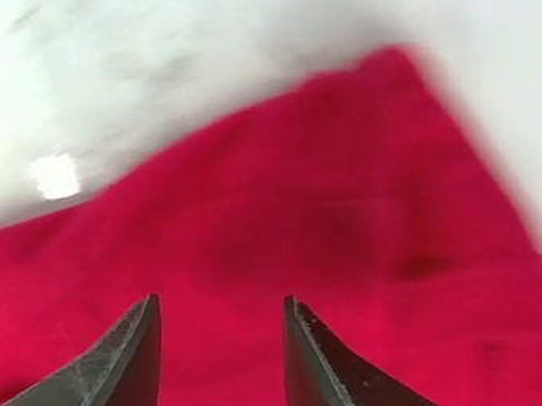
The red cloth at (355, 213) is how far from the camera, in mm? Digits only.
177
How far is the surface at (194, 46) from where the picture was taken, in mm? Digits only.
174
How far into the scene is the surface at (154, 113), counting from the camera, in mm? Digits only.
178
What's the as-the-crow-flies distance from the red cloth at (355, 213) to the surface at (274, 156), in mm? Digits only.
31
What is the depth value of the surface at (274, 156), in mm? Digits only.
163
